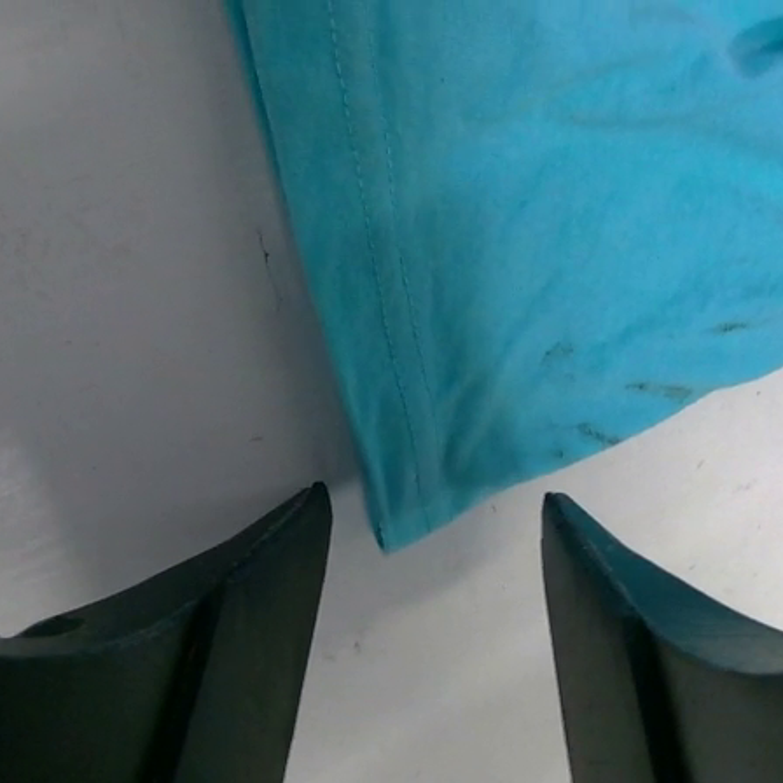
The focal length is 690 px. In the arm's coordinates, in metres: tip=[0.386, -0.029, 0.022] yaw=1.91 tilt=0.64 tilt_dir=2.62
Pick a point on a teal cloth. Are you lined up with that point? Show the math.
Teal cloth: at (579, 217)
Spot straight below the gripper: (426, 499)
Offset right in the picture ≈ 0.040 m
Offset up in the picture ≈ 0.056 m
Picture right, in the arm's axes = (cos(yaw), sin(yaw)) = (cos(1.91), sin(1.91)) = (-0.333, 0.943)
Picture up, in the arm's axes = (-sin(yaw), cos(yaw)) = (-0.943, -0.333)
Move = offset right × picture right + offset up × picture up = 0.040 × (-0.333, 0.943) + 0.056 × (-0.943, -0.333) = (-0.066, 0.019) m
New position = tip + move = (0.386, -0.029) + (-0.066, 0.019) = (0.320, -0.010) m
Length of the move = √((-0.066)² + 0.019²) = 0.069 m
Lined up (within 0.02 m)? 0.069 ≥ 0.02, so no
